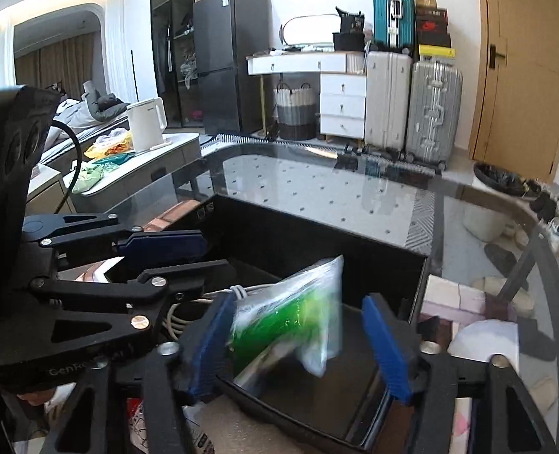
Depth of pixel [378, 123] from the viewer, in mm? About 1872 millimeters
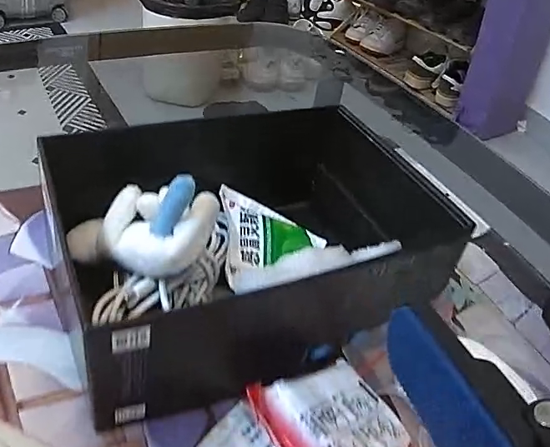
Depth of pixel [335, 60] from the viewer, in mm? About 690 millimeters
